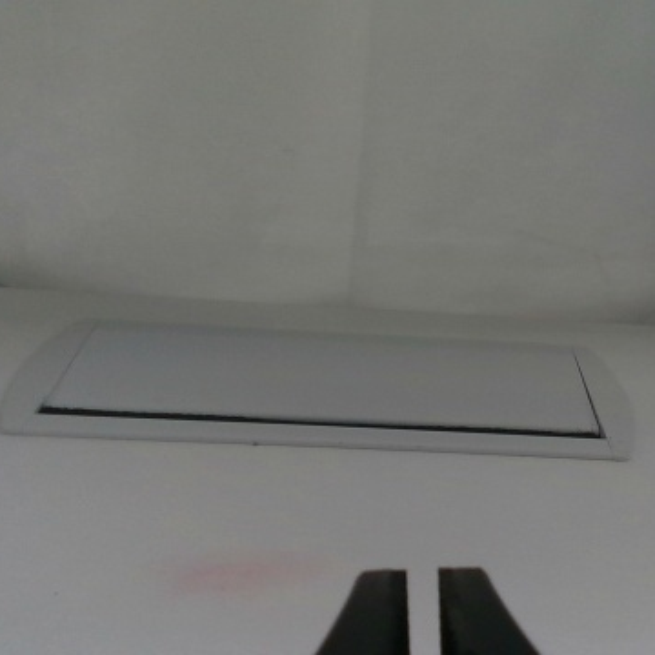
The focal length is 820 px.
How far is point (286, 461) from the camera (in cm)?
40.9
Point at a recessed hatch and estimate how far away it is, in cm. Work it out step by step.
Location: (126, 381)
Edge pixels: (18, 376), (620, 400)
Apparent span = √((620 − 18)² + (400 − 376)²) = 602 px
Actual span ≈ 33.7 cm
Distance from the camera = focal length × actual span ÷ apparent span = 820 × 33.7 ÷ 602 = 45.9 cm
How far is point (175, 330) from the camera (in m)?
0.510
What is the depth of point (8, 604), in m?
0.319
